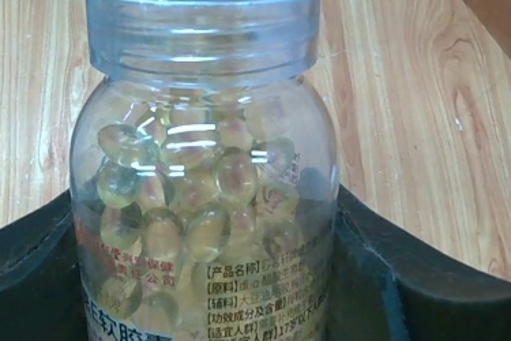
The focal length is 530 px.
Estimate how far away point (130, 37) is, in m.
0.077
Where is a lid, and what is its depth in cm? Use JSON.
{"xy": [202, 18], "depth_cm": 7.3}
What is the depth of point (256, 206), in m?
0.080
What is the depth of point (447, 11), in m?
0.426
